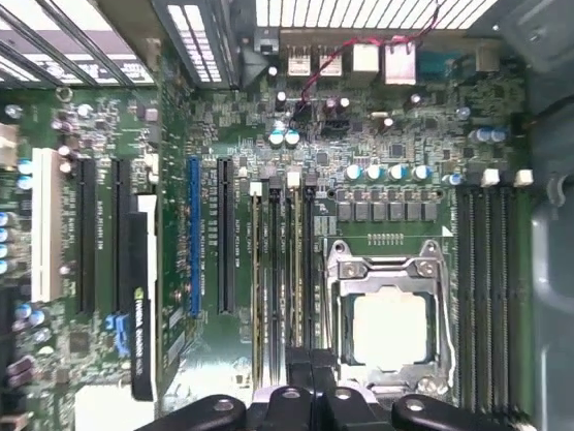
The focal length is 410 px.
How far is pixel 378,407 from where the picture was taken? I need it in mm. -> 115 mm from the camera.
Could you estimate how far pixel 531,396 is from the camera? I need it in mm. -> Roughly 248 mm from the viewpoint.
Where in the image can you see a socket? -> 388,321
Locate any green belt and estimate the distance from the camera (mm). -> I don't see any green belt in this image.
